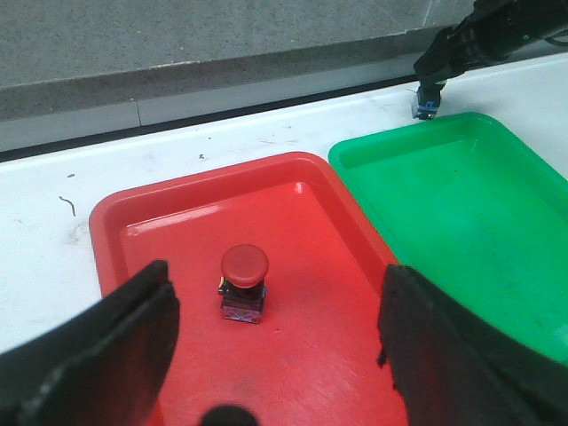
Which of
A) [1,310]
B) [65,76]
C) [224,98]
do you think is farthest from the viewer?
[224,98]

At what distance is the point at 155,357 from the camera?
96mm

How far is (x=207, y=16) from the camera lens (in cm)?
58.5

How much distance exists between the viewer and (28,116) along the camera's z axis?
477 mm

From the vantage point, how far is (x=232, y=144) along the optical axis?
1.841 feet

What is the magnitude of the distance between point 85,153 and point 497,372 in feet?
1.76

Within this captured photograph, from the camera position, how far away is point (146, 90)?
509 millimetres

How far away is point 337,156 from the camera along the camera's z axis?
51.8 cm

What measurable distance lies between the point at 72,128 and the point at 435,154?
45.6cm

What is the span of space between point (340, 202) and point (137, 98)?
26.6 cm

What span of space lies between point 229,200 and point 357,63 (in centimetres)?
28.0

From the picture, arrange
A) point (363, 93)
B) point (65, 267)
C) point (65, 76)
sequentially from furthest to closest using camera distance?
point (363, 93), point (65, 76), point (65, 267)

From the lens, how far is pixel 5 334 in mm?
370

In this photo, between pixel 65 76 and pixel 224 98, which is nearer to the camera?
pixel 65 76

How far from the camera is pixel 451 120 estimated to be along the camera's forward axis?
0.58m

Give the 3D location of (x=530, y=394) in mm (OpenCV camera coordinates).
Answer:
(36, 29, 64)

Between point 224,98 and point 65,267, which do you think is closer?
point 65,267

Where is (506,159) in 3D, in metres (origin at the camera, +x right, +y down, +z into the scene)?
(0.290, -0.045, 0.574)

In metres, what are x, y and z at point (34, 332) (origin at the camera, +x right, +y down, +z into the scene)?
(-0.214, 0.119, 0.374)

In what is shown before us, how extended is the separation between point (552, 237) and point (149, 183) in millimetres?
463

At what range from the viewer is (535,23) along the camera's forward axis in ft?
1.43

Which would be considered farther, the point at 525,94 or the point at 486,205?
the point at 525,94

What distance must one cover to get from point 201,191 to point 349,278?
182 mm
